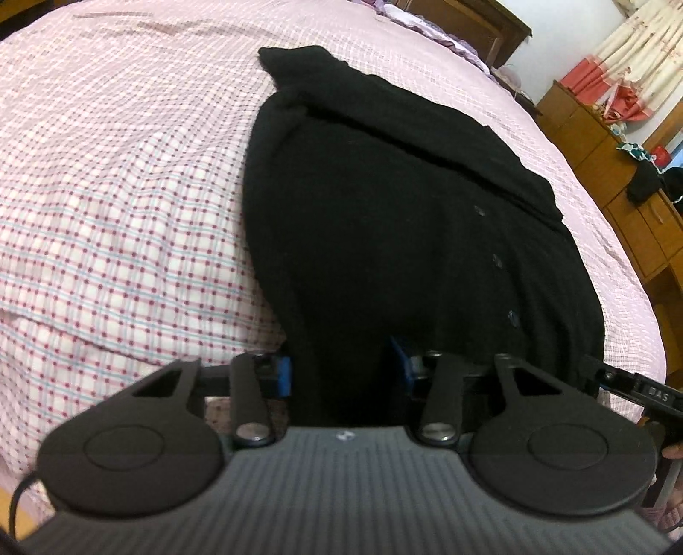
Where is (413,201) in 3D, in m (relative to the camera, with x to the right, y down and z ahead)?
(0.049, -0.045, 0.225)

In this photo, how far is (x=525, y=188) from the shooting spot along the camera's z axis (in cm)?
38.2

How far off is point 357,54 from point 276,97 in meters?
0.316

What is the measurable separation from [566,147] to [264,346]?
247.2 centimetres

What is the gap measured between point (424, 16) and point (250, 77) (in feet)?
6.625

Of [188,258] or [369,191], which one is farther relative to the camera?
[369,191]

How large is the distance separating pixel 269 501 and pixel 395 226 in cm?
17.1

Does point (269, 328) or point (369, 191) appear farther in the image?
point (369, 191)

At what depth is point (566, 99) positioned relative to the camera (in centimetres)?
179.1

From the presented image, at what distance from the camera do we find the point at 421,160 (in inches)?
11.24

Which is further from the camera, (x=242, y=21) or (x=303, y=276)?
(x=242, y=21)

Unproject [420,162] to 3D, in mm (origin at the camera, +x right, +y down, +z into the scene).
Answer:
(70, -95, 281)

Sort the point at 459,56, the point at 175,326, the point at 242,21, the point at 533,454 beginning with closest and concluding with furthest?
the point at 533,454, the point at 175,326, the point at 242,21, the point at 459,56

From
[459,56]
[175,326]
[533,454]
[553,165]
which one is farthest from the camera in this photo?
[459,56]

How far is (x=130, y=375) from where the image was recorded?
100 mm

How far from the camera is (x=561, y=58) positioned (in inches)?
67.01

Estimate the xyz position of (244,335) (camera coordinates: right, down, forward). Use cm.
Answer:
(-4.5, 3.2, 13.4)

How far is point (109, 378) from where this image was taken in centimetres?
9.4

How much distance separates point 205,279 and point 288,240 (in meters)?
0.045

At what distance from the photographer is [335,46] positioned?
0.420 m

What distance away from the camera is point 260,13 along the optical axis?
1.530ft

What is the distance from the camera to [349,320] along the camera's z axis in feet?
0.461

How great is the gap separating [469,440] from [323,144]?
21.1 centimetres
